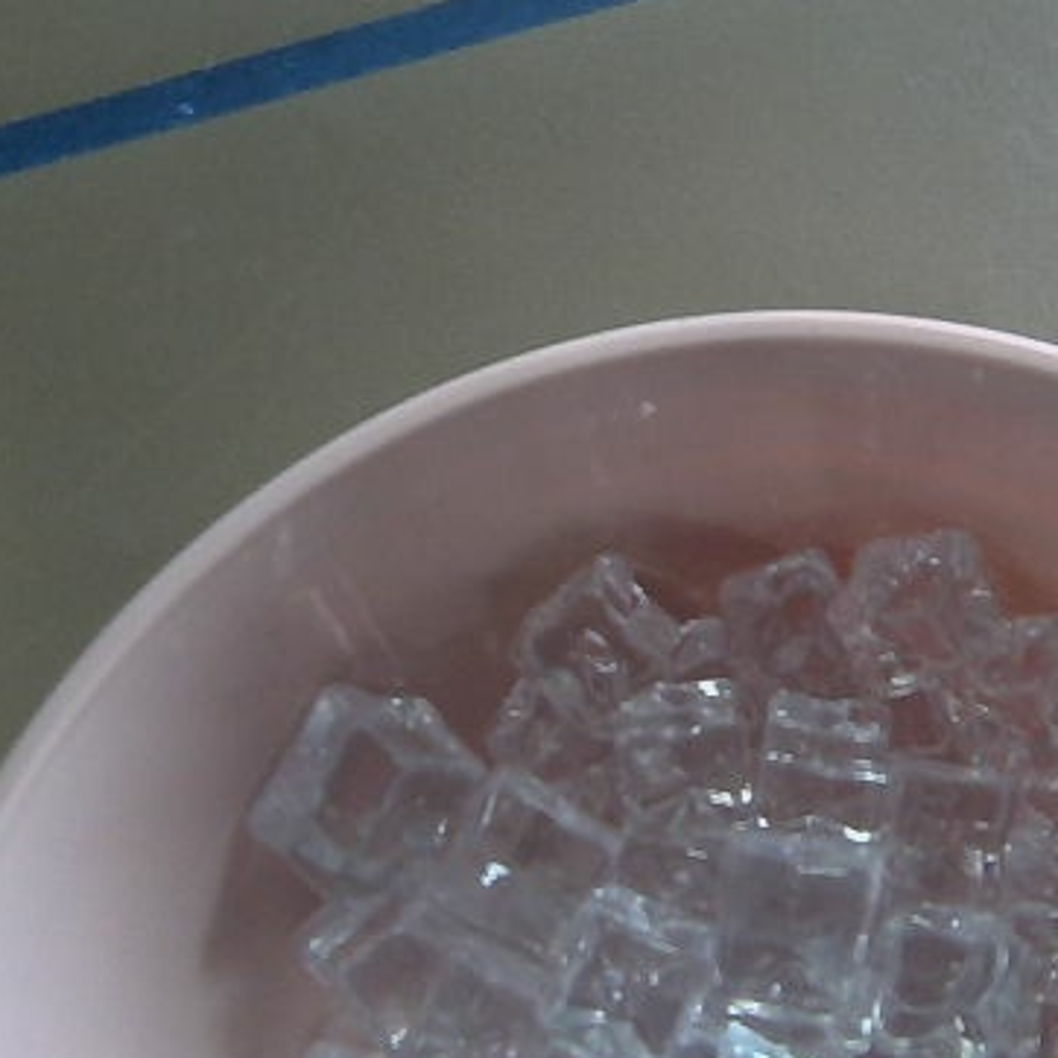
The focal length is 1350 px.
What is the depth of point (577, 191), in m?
0.261
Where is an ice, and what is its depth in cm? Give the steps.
Pixel: (375, 775)
Endpoints: (313, 881), (422, 701)
Apparent size = √((422 − 313)² + (881 − 701)²) = 210 px
Actual size ≈ 3.0 cm
Distance from the camera = focal length × actual size ÷ apparent size = 1350 × 3.0 ÷ 210 = 19.3 cm
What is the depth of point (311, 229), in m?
0.261
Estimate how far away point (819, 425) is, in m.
0.174
